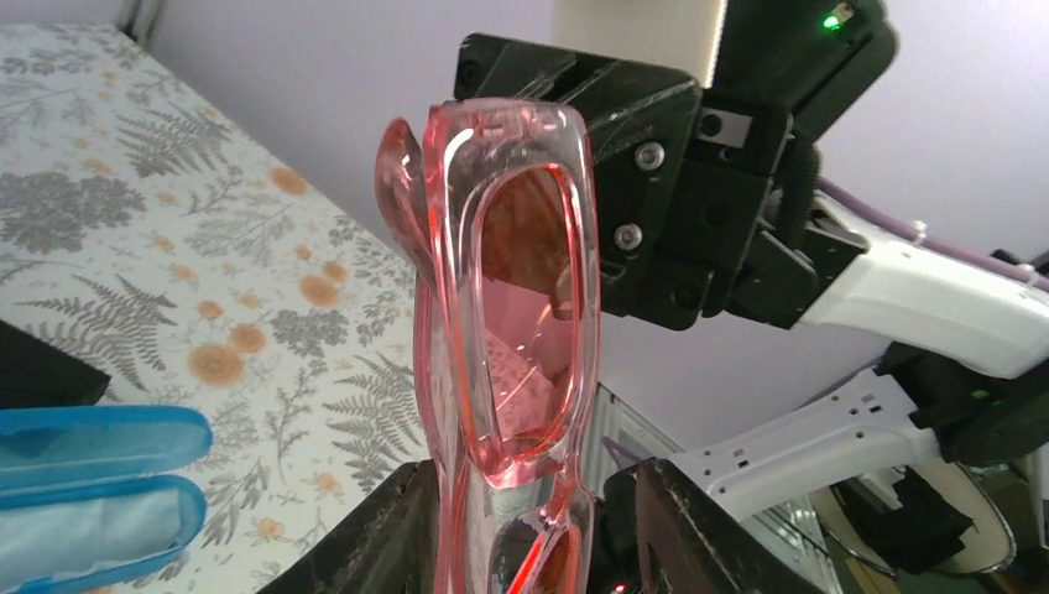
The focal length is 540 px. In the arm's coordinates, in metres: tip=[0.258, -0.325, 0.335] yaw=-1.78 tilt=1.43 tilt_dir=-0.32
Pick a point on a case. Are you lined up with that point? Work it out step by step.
Case: at (99, 433)
Going straight down, the gripper lands at: (537, 489)
Offset right in the image ≈ -0.099 m
Offset up in the image ≈ 0.134 m
Image right, in the arm's axes = (cos(yaw), sin(yaw)) = (cos(-1.78), sin(-1.78)) = (-0.208, -0.978)
Image up, in the arm's axes = (-sin(yaw), cos(yaw)) = (0.978, -0.208)
Move = offset right × image right + offset up × image up = -0.099 × (-0.208, -0.978) + 0.134 × (0.978, -0.208) = (0.152, 0.069) m
New position = tip + move = (0.258, -0.325) + (0.152, 0.069) = (0.410, -0.256) m
Length of the move = √(0.152² + 0.069²) = 0.167 m
Lined up (within 0.02 m)? 0.167 ≥ 0.02, so no
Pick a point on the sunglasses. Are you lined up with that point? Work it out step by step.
Sunglasses: at (527, 285)
Going straight down, the gripper lands at: (537, 489)
Offset right in the image ≈ -0.021 m
Offset up in the image ≈ 0.019 m
Image right, in the arm's axes = (cos(yaw), sin(yaw)) = (cos(-1.78), sin(-1.78)) = (-0.208, -0.978)
Image up, in the arm's axes = (-sin(yaw), cos(yaw)) = (0.978, -0.208)
Move = offset right × image right + offset up × image up = -0.021 × (-0.208, -0.978) + 0.019 × (0.978, -0.208) = (0.023, 0.017) m
New position = tip + move = (0.258, -0.325) + (0.023, 0.017) = (0.281, -0.308) m
Length of the move = √(0.023² + 0.017²) = 0.029 m
Lined up (within 0.02 m)? 0.029 ≥ 0.02, so no
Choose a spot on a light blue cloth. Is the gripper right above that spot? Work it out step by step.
Light blue cloth: at (68, 526)
Going straight down, the gripper lands at: (537, 489)
Offset right in the image ≈ -0.087 m
Offset up in the image ≈ 0.113 m, ignoring height (the point only appears below the landing spot because of the viewpoint)
Image right, in the arm's axes = (cos(yaw), sin(yaw)) = (cos(-1.78), sin(-1.78)) = (-0.208, -0.978)
Image up, in the arm's axes = (-sin(yaw), cos(yaw)) = (0.978, -0.208)
Move = offset right × image right + offset up × image up = -0.087 × (-0.208, -0.978) + 0.113 × (0.978, -0.208) = (0.129, 0.062) m
New position = tip + move = (0.258, -0.325) + (0.129, 0.062) = (0.387, -0.263) m
Length of the move = √(0.129² + 0.062²) = 0.143 m
Lined up (within 0.02 m)? 0.143 ≥ 0.02, so no
